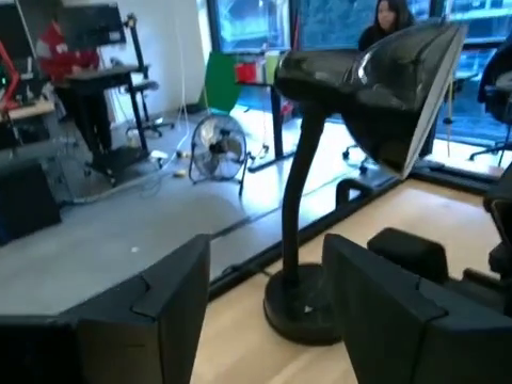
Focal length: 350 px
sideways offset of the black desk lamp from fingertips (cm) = right by 11.2
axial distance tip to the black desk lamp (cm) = 20.4
